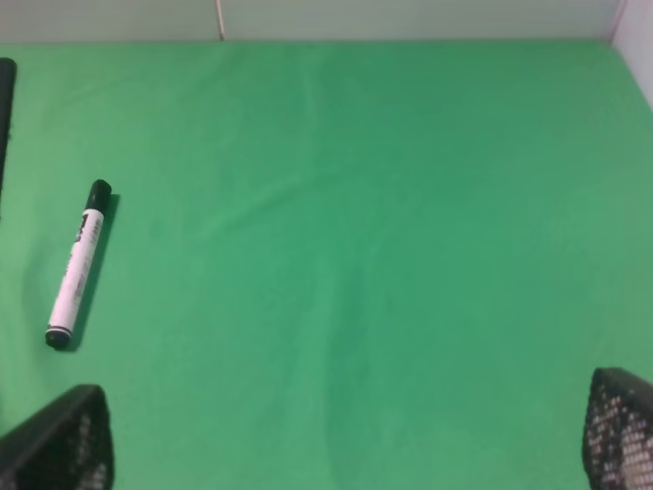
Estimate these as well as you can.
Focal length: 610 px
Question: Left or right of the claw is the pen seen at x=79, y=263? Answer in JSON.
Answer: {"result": "left"}

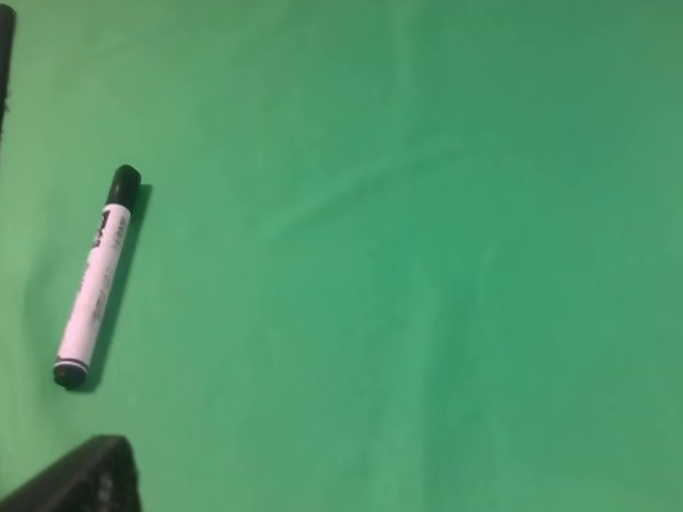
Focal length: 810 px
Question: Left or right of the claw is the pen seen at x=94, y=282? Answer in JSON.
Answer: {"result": "left"}

